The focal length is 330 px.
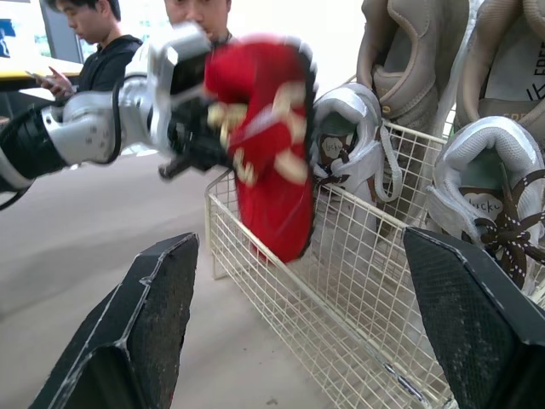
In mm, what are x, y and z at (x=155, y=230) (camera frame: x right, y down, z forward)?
(-145, 28, 413)

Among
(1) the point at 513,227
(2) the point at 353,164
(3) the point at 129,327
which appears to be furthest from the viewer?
(2) the point at 353,164

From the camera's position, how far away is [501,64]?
227 mm

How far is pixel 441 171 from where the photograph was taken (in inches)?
8.13

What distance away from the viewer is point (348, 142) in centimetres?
26.5

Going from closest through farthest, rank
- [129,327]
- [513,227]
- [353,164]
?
[129,327], [513,227], [353,164]

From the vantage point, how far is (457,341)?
7.3 centimetres

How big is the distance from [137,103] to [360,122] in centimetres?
20.1

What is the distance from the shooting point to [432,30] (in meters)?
0.25

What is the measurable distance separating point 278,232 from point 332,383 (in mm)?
121

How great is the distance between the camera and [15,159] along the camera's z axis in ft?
1.01

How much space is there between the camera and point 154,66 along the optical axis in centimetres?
26.1

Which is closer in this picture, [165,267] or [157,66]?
[165,267]

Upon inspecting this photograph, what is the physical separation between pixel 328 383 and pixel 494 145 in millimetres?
198

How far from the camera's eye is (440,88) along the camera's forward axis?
0.28 m

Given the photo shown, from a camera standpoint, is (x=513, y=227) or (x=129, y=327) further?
(x=513, y=227)

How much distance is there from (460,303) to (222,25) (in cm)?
96.3

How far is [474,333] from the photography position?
6.7 centimetres

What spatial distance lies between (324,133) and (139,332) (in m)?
0.24

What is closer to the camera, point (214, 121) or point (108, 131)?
point (214, 121)

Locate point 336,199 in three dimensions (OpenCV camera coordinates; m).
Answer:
(0.052, -0.006, 0.273)

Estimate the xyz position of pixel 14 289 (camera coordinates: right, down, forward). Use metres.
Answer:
(-0.246, 0.077, 0.316)
